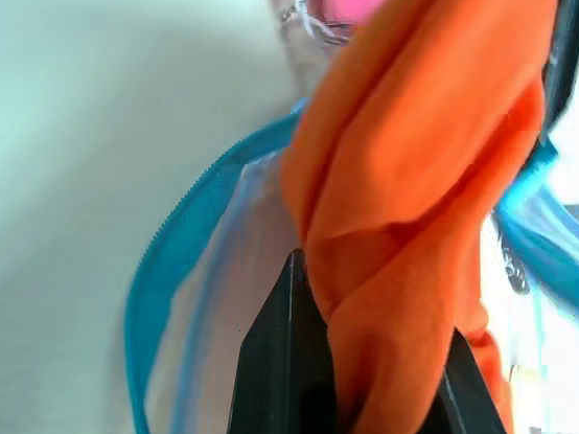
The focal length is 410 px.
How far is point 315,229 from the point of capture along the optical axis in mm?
66

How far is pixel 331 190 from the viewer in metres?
0.063

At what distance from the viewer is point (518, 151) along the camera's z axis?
0.197ft

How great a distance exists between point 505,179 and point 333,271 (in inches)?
1.15

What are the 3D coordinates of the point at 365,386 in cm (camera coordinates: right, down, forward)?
(1.1, 2.4, 5.8)

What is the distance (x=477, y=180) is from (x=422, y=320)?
0.023 meters

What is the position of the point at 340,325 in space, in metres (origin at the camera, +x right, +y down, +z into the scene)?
(0.007, 0.016, 0.060)

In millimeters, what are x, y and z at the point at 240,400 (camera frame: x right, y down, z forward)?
(-7, 25, 58)

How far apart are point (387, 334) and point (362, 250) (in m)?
0.013

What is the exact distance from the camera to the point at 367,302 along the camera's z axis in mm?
57

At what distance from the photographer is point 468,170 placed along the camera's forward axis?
61 mm

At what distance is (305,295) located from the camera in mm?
69

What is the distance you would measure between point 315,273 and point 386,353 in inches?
0.69

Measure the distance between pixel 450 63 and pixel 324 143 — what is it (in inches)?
0.84

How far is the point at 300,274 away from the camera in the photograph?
0.239 ft

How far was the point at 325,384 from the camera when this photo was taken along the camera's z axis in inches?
2.32

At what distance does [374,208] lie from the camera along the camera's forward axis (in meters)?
0.060

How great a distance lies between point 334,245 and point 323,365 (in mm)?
18
